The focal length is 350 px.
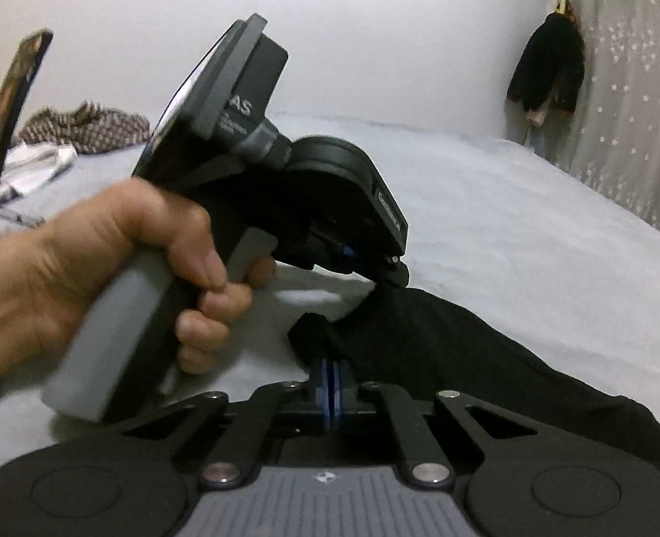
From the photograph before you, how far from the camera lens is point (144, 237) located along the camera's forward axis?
130 mm

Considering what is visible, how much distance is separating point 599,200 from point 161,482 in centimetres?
113.9

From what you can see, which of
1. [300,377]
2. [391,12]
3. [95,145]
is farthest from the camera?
[391,12]

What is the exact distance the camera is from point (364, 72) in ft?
5.34

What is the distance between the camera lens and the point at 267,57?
148mm

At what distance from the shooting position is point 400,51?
1.62 meters

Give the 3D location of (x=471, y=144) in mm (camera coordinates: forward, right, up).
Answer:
(1070, 470, 415)

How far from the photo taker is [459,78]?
183.5 centimetres

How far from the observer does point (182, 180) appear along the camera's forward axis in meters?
0.13

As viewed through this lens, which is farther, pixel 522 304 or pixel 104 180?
pixel 104 180

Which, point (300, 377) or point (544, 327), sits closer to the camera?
point (300, 377)

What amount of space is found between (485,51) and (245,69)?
7.562ft

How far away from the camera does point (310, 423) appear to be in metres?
0.09

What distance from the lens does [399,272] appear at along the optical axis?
224 mm

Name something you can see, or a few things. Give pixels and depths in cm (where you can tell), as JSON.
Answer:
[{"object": "black garment", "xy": [467, 373], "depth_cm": 17.3}, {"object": "pale grey bed", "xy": [515, 190], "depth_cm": 58.8}, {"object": "dark upright slab", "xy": [6, 128]}, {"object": "starred curtain", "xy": [634, 94]}, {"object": "dark garment", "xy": [548, 70], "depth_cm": 167.8}]

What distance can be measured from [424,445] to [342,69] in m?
1.83

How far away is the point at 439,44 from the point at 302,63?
0.83 meters

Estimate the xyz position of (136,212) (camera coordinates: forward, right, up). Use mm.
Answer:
(125, -76, 23)
